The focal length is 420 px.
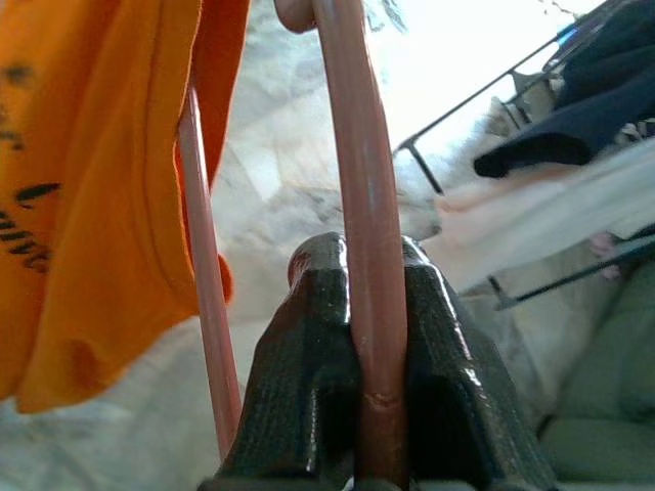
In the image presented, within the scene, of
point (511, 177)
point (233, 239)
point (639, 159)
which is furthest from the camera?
point (233, 239)

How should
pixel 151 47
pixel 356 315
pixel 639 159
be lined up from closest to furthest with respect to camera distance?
pixel 356 315
pixel 151 47
pixel 639 159

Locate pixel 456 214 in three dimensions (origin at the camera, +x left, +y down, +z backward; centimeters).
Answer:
(-20.6, -4.4, -66.0)

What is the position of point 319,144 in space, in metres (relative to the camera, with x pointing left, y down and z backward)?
(0.021, -0.255, -1.087)

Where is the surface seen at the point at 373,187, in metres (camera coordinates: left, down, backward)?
(-0.007, -0.008, -0.061)

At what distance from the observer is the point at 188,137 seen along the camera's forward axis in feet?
0.468

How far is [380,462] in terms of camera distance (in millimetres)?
61

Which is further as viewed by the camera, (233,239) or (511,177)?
(233,239)

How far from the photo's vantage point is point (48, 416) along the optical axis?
62.2 centimetres

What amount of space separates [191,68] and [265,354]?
12.2 centimetres

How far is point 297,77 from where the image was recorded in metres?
1.125

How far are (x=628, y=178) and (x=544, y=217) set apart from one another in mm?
108

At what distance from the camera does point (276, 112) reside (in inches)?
41.27

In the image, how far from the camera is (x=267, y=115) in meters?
1.029

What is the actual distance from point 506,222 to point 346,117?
605 mm

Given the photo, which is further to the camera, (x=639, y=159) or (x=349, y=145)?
(x=639, y=159)

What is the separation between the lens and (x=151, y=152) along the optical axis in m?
0.149

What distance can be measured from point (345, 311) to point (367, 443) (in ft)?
0.064

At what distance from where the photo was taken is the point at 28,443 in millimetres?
602

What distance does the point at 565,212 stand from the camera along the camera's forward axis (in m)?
0.574

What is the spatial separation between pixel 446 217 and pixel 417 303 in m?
0.638

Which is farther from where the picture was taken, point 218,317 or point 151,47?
point 151,47

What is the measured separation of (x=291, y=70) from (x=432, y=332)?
3.848ft
